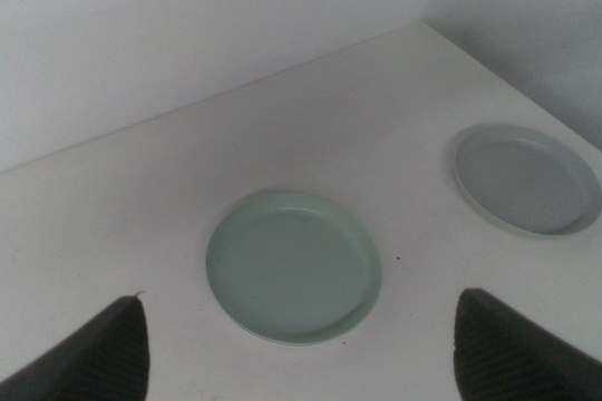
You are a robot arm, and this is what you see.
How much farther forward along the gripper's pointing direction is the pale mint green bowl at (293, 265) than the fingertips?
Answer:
0.376m
